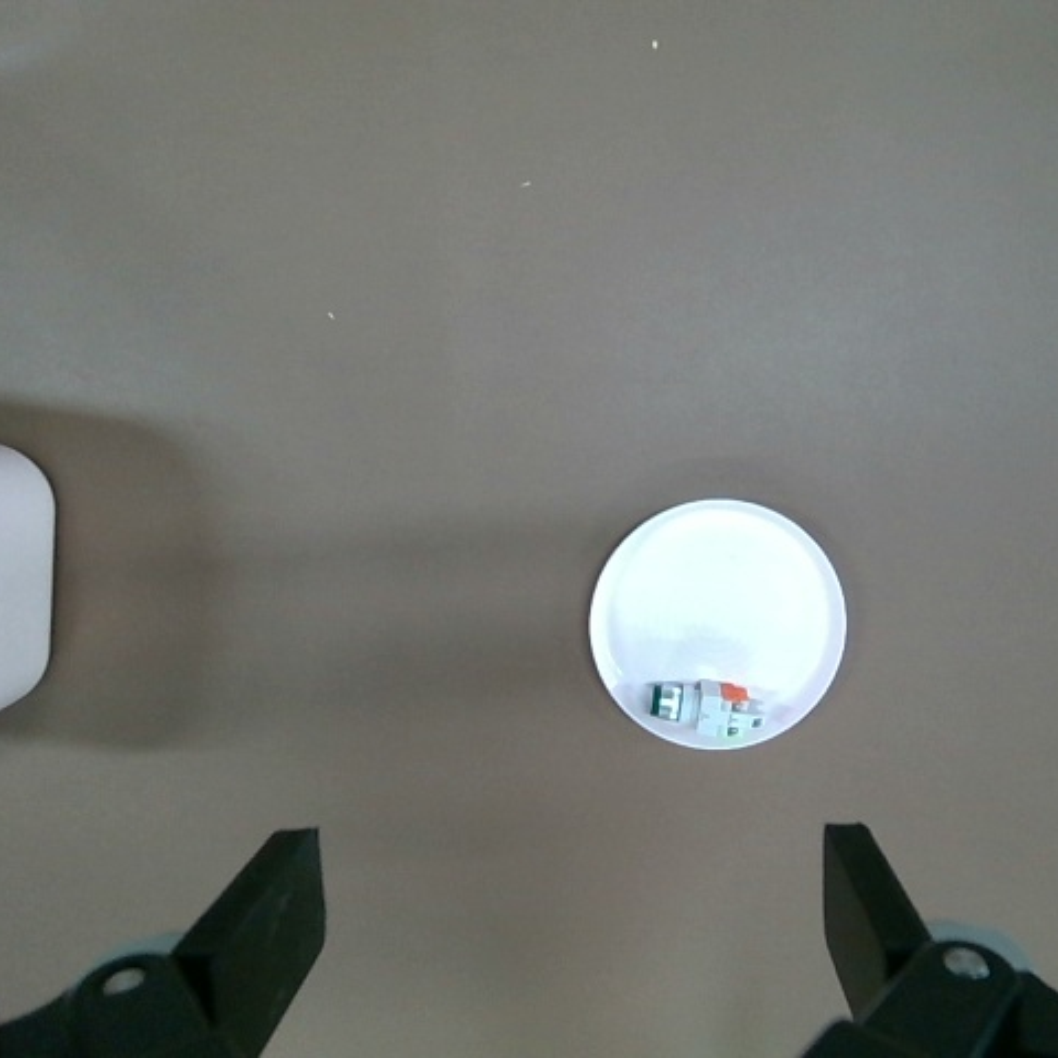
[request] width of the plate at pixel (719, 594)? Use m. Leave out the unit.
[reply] 0.184
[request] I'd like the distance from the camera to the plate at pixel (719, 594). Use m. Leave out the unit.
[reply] 0.628
